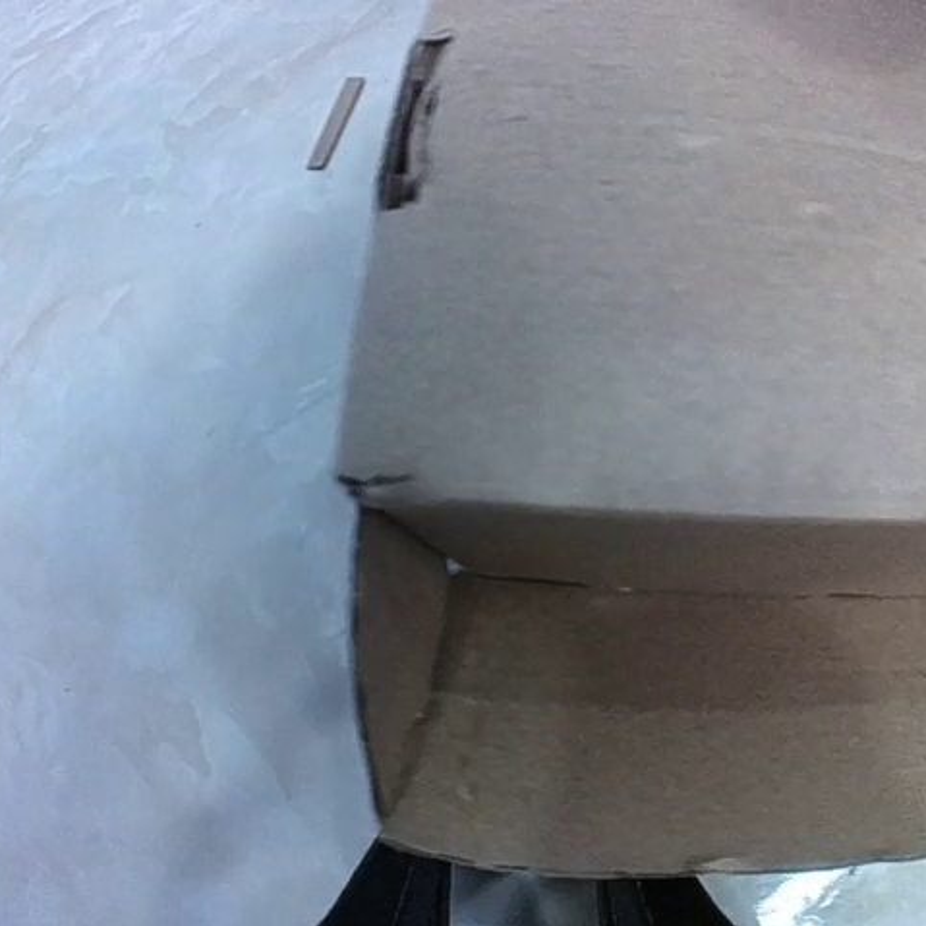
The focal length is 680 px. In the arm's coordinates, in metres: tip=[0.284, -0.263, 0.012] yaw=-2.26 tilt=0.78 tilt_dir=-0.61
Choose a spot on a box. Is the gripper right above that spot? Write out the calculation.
Box: pixel (733, 445)
Going straight down, the gripper lands at: (518, 803)
Gap right in the picture ≈ 0.025 m
Gap up in the picture ≈ 0.039 m
Picture right, in the arm's axes = (cos(yaw), sin(yaw)) = (cos(-2.26), sin(-2.26)) = (-0.636, -0.772)
Picture up, in the arm's axes = (-sin(yaw), cos(yaw)) = (0.772, -0.636)
Move = gap right × picture right + gap up × picture up = 0.025 × (-0.636, -0.772) + 0.039 × (0.772, -0.636) = (0.014, -0.044) m
Goal = tip + move = (0.284, -0.263) + (0.014, -0.044) = (0.298, -0.307) m
Distance to move = √(0.014² + (-0.044)²) = 0.046 m
Lined up (within 0.02 m)? 0.046 ≥ 0.02, so no
